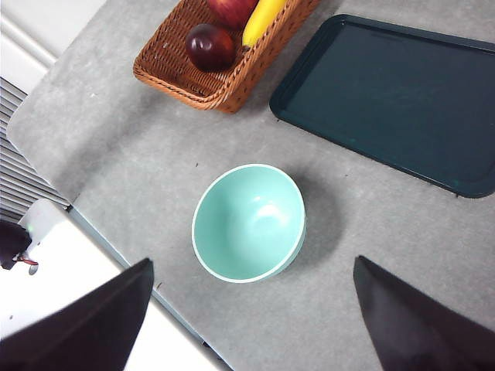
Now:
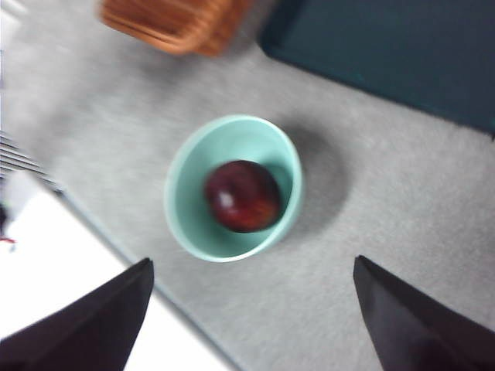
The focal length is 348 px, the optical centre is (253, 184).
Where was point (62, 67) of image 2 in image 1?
[90, 110]
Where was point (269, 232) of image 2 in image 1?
[275, 261]
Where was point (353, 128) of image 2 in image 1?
[346, 180]
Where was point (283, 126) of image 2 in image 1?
[289, 174]
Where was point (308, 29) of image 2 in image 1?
[310, 97]
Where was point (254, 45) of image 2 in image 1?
[264, 107]
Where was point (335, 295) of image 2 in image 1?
[329, 319]
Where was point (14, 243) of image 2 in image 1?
[35, 265]
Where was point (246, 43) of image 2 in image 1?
[257, 104]
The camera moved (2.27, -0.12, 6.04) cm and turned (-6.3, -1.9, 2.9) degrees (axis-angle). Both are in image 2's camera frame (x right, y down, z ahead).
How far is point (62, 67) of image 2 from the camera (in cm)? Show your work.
Match in image 1: (90, 110)
Lens distortion: small
With the camera's turn undone = (90, 110) rotated by (6.3, 1.9, -2.9) degrees = (95, 79)
Parallax in x = 95 - 62 = 33 px
Pixels from centre = 95 - 253 = -158 px
Depth = (focal length * move right - pixels from centre * move ahead) / parallax = (348 * 2.27 - (-158) * 6.04) / 33 = (789.96 - (-954.32)) / 33 = 1744.28 / 33 = 52.9 cm
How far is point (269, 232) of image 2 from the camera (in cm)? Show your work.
Match in image 1: (275, 261)
Lens distortion: small
With the camera's turn undone = (275, 261) rotated by (6.3, 1.9, -2.9) degrees = (289, 220)
Parallax in x = 289 - 269 = 20 px
Pixels from centre = 289 - 253 = 36 px
Depth = (focal length * move right - pixels from centre * move ahead) / parallax = (348 * 2.27 - 36 * 6.04) / 20 = (789.96 - 217.44) / 20 = 572.52 / 20 = 28.6 cm
